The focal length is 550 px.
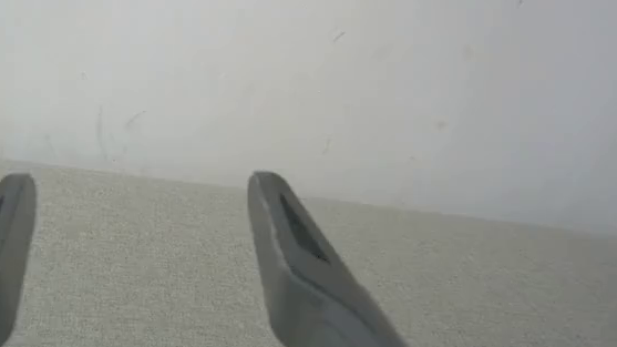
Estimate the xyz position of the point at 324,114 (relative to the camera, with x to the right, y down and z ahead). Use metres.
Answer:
(0.016, -0.067, 0.641)

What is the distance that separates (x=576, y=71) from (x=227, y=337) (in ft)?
1.800

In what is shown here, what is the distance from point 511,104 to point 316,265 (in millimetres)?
659

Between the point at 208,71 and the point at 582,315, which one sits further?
the point at 208,71

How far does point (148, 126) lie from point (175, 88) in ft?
0.183

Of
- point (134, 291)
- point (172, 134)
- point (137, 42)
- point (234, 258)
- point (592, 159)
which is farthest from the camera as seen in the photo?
point (592, 159)

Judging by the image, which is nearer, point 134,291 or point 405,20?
point 134,291

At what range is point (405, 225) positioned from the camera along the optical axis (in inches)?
20.21

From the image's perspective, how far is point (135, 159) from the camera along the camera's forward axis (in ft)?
1.999

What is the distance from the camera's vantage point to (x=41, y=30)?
0.507 metres

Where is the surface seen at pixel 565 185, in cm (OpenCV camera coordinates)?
(30.8, 1.1, 78.0)

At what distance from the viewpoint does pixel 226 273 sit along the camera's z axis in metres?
0.373

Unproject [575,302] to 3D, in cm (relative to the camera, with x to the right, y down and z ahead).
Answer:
(19.0, 9.2, 47.3)

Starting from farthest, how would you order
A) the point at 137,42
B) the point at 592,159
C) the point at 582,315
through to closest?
the point at 592,159
the point at 137,42
the point at 582,315

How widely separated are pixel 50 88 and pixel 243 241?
0.293m

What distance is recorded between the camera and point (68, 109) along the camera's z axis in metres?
0.558

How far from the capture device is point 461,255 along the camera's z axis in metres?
0.490

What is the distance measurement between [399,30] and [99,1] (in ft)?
1.043

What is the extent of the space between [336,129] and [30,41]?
0.354 meters

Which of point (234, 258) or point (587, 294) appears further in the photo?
point (587, 294)

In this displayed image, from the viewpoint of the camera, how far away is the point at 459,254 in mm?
489

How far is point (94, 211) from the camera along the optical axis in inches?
15.52

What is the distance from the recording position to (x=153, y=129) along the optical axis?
0.596m
